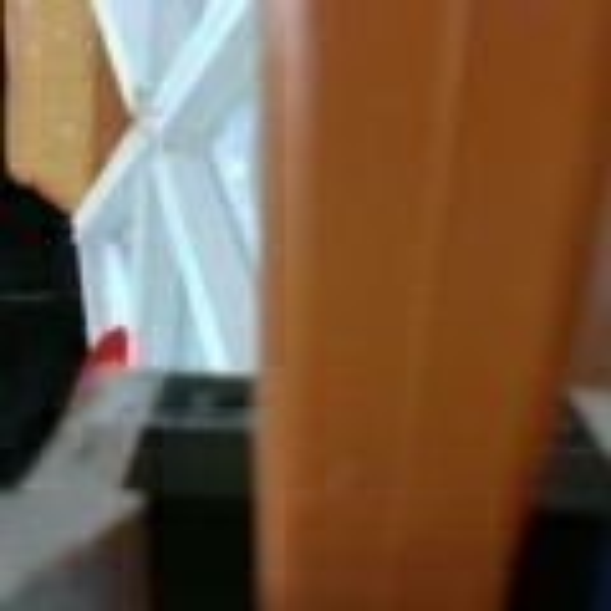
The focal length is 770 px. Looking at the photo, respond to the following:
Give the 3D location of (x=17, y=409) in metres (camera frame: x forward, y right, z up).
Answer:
(0.700, -0.281, -0.072)

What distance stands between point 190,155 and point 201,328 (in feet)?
0.135

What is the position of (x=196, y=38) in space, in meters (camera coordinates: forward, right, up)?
(0.134, -0.023, 0.050)

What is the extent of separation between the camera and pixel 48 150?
0.868 ft

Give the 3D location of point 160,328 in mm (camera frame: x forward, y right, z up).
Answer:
(185, -41, 0)

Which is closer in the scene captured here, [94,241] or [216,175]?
[216,175]

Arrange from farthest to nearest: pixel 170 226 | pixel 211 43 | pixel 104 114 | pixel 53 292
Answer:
1. pixel 53 292
2. pixel 104 114
3. pixel 170 226
4. pixel 211 43

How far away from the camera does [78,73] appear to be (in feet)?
0.807

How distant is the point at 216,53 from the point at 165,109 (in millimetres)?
28

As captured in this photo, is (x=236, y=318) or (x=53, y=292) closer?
(x=236, y=318)

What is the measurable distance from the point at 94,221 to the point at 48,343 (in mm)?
504

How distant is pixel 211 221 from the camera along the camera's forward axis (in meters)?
0.151

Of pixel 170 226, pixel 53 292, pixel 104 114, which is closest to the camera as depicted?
pixel 170 226

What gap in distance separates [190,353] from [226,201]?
4.8cm

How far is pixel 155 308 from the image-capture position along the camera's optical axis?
18.2 cm

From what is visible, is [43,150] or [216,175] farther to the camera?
[43,150]

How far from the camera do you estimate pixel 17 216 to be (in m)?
0.651

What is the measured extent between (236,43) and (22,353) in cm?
62.6

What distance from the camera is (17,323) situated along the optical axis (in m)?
0.683

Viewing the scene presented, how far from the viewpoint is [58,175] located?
26.2 centimetres

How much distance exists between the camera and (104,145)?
23.9 cm

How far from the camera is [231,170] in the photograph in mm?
157
